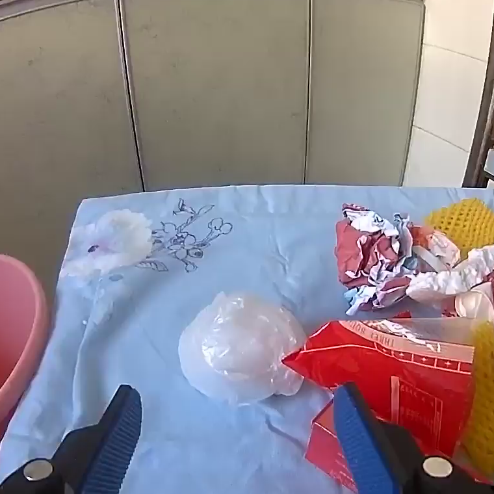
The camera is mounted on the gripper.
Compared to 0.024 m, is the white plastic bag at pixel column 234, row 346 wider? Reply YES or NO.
YES

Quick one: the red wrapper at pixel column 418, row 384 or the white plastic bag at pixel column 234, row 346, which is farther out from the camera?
The white plastic bag

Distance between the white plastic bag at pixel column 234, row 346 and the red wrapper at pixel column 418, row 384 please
8.4 cm

